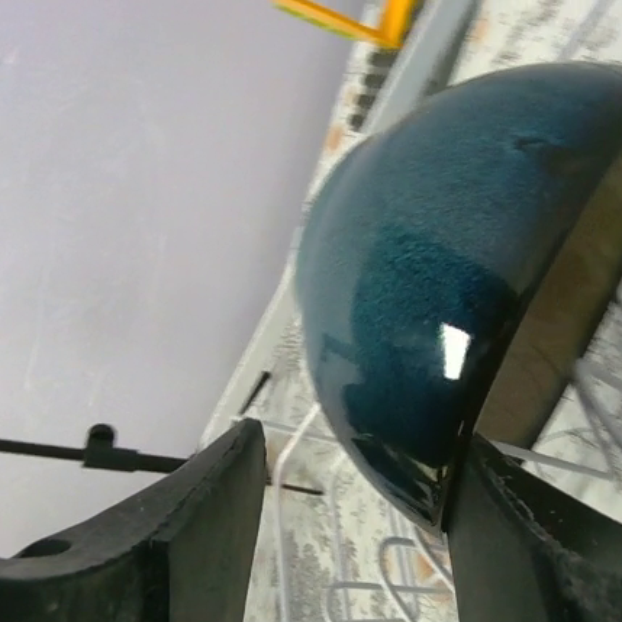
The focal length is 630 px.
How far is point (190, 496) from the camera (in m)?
0.094
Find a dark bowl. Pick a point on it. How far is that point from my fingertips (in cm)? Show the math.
Where the fingertips would meet: pixel (350, 429), depth ≈ 14.9 cm
Dark bowl: pixel (482, 208), depth ≈ 10.9 cm
Ahead = object depth - fingertip depth = 10.9 - 14.9 = -4.0 cm
Right of the fingertips ≈ 2.3 cm
Down from the fingertips ≈ -4.3 cm
Straight-line distance = √(ahead² + right² + down²) = √((-4.0)² + 2.3² + (-4.3)²) = 6.3 cm
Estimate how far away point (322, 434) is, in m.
0.470
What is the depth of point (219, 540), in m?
0.100
